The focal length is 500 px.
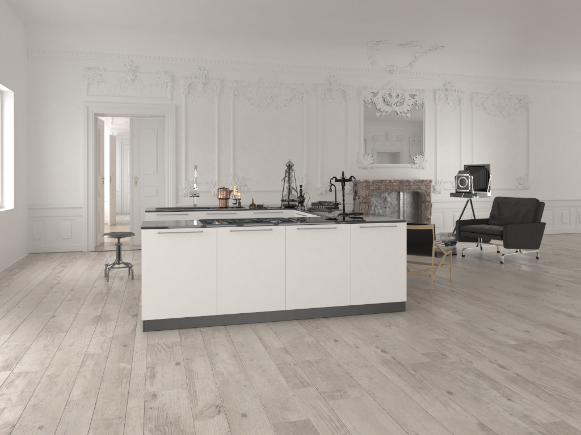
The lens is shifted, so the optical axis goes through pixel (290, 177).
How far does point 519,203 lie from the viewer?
319 inches

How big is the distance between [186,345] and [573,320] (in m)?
3.43

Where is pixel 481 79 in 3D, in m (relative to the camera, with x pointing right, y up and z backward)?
(4.10, 2.11, -10.78)

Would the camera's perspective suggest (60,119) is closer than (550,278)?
No

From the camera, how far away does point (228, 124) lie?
9.38 m

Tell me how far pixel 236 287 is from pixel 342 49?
648 centimetres

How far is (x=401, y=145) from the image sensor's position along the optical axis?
10314mm

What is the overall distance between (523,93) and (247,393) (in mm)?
10209

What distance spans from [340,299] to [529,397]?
1953 millimetres

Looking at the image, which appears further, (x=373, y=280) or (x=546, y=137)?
(x=546, y=137)

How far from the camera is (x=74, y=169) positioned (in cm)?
867

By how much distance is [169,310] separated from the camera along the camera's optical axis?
4265 millimetres

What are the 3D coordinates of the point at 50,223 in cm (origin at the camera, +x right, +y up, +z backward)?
(-410, -79, -857)

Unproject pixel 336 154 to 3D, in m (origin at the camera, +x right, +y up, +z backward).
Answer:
(0.90, 0.46, -9.93)

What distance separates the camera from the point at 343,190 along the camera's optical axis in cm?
546

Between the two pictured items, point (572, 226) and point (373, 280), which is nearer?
point (373, 280)

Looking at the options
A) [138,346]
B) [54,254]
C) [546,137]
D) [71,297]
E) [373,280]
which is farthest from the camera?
[546,137]

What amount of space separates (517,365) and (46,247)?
7645 millimetres

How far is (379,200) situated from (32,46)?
698 cm

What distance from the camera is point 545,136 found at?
1124cm

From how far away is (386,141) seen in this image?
1023cm

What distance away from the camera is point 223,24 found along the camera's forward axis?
8.28 metres

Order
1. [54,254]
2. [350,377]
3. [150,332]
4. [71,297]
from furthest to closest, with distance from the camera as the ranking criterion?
[54,254] > [71,297] > [150,332] > [350,377]
